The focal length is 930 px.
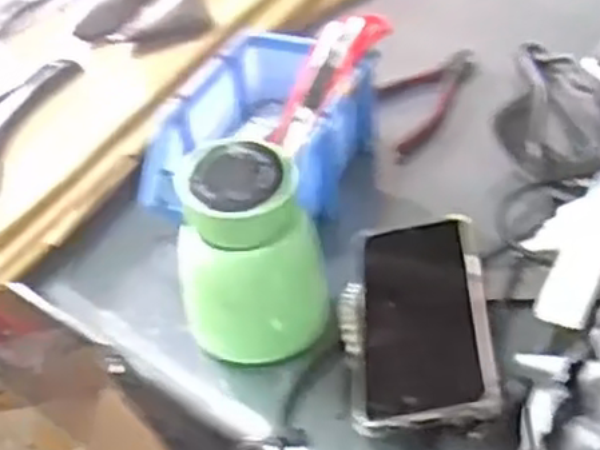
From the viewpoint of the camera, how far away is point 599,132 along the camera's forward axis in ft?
2.276

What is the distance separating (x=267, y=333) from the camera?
0.576m

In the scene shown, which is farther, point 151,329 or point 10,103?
point 10,103

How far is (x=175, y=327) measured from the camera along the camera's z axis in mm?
616

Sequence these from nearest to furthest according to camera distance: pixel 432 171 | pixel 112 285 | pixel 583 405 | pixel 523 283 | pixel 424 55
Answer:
pixel 583 405
pixel 523 283
pixel 112 285
pixel 432 171
pixel 424 55

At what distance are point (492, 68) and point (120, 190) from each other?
35.0 cm

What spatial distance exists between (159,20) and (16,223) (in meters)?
0.281

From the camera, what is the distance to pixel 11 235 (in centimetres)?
65.5

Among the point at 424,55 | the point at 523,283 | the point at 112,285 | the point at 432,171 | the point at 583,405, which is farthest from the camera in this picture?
the point at 424,55

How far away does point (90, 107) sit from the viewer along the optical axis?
0.761 meters

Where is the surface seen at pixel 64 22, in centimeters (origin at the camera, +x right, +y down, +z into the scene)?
(-21.3, -18.7, 88.2)

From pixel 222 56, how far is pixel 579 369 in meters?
0.375

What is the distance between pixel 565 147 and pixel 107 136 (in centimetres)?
36.6

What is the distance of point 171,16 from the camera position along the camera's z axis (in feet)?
2.860

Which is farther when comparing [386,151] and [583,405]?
[386,151]

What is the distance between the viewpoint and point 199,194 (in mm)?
523

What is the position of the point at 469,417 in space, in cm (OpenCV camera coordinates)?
(9.2, 10.4, 50.3)

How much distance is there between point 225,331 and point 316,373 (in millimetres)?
60

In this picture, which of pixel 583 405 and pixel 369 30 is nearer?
pixel 583 405

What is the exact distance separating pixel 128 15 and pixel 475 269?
0.453 meters

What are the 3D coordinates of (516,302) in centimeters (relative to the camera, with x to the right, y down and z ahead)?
(13.7, 4.9, 58.0)

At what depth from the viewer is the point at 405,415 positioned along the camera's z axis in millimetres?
511

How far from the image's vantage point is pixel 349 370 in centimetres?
55.4
